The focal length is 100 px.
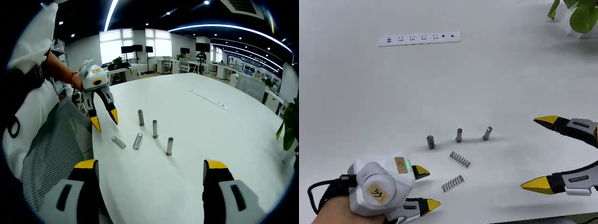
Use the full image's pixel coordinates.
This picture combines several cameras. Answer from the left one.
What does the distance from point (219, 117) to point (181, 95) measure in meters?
0.257

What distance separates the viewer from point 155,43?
415.3cm

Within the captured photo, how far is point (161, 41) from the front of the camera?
4.205 meters

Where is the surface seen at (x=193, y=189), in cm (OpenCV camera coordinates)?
(8.9, 15.8, 15.2)

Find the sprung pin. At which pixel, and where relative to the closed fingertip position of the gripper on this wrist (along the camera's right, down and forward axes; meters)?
(140, 118), offset (-0.038, -0.053, 0.198)

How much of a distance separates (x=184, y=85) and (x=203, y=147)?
0.557 meters

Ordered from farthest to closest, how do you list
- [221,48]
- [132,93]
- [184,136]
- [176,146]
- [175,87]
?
[221,48]
[175,87]
[132,93]
[184,136]
[176,146]

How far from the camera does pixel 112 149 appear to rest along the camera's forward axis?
25.8cm

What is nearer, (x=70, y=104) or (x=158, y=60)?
(x=70, y=104)

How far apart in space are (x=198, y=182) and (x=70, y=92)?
7.080ft

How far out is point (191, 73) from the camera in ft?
3.667

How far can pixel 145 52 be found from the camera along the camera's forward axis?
4.211 m

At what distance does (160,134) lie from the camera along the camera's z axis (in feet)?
0.992

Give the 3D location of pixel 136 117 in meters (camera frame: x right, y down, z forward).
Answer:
(-0.059, 0.007, 0.385)

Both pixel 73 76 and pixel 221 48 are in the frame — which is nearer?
pixel 73 76

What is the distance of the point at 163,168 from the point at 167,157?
3.5 centimetres

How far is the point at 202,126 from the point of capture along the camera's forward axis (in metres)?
0.315

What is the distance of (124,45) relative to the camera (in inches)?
141.84
